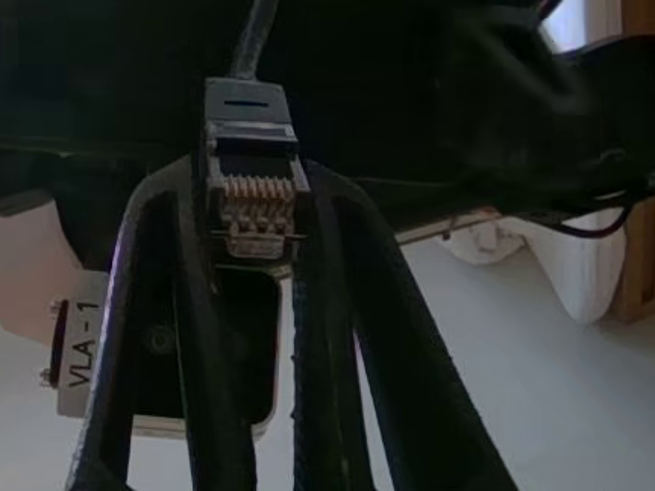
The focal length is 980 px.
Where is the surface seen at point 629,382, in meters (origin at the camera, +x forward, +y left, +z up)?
(1.944, -0.553, -0.256)

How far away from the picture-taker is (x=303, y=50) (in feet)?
0.682

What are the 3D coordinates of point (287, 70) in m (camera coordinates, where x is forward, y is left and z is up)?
(0.208, 0.009, 0.037)

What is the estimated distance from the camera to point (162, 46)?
0.208 metres

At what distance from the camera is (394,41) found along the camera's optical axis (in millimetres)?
210

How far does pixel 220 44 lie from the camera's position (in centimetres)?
20.9

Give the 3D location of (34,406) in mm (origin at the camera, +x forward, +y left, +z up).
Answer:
(2240, 693, -382)

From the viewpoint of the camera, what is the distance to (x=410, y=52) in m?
0.211

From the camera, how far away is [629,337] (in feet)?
6.613

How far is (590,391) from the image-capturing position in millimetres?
1959

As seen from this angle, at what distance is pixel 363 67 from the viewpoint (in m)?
0.210

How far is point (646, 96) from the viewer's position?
560 millimetres
